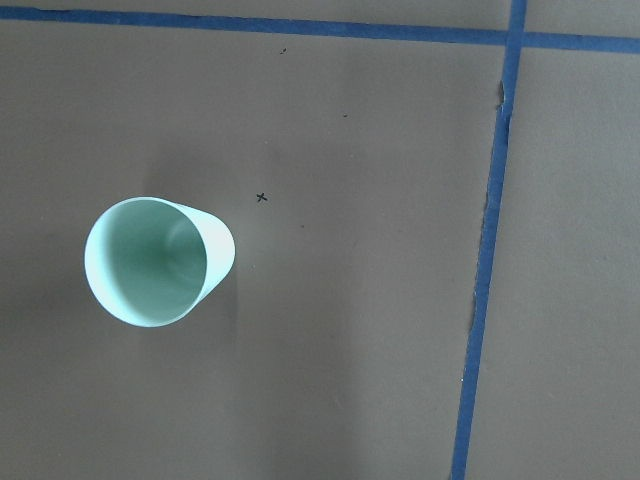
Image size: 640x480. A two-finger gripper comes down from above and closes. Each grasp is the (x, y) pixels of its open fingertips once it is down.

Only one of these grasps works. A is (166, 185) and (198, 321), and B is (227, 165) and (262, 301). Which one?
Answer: A

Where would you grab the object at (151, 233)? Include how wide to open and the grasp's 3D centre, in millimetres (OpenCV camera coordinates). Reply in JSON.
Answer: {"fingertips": [[149, 189], [185, 324]], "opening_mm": 90, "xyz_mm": [-99, 12, 298]}

